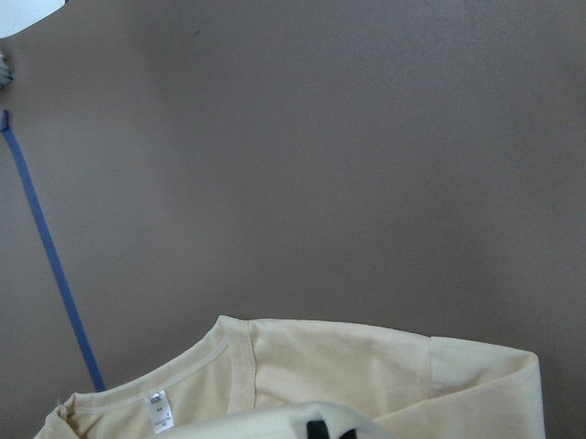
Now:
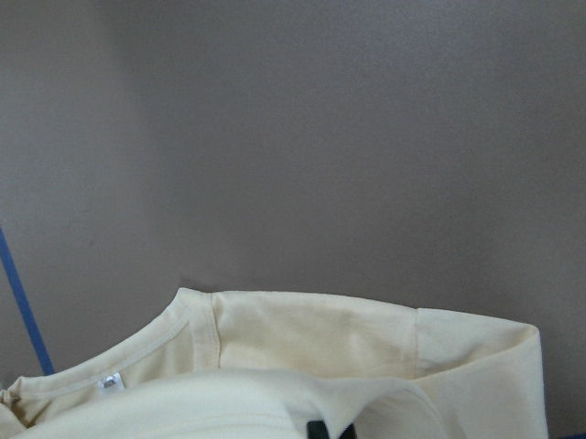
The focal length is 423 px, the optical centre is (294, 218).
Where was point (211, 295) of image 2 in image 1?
[248, 322]
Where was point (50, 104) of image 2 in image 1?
[105, 153]
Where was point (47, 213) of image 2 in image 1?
[100, 247]
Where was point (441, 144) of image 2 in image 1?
[450, 194]
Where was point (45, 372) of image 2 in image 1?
[96, 389]
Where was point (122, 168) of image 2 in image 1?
[168, 210]
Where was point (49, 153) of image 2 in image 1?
[104, 195]
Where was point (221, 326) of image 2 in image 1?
[256, 350]
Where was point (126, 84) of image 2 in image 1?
[173, 137]
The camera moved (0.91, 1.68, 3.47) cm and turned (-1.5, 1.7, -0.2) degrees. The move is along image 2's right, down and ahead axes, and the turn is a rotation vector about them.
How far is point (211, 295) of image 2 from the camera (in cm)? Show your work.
In image 1: (248, 322)
Lens distortion: small
With the camera's turn undone = (248, 322) rotated by (1.5, -1.7, 0.2) degrees = (235, 311)
Parallax in x = 235 - 211 = 24 px
Pixels from centre = 235 - 294 = -59 px
Depth = (focal length * move right - pixels from centre * move ahead) / parallax = (423 * 0.91 - (-59) * 3.47) / 24 = (384.93 - (-204.73)) / 24 = 589.66 / 24 = 24.6 cm
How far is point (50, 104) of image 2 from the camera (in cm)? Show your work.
In image 1: (105, 153)
Lens distortion: small
With the camera's turn undone = (105, 153) rotated by (1.5, -1.7, 0.2) degrees = (89, 140)
Parallax in x = 89 - 50 = 39 px
Pixels from centre = 89 - 294 = -205 px
Depth = (focal length * move right - pixels from centre * move ahead) / parallax = (423 * 0.91 - (-205) * 3.47) / 39 = (384.93 - (-711.35)) / 39 = 1096.28 / 39 = 28.1 cm
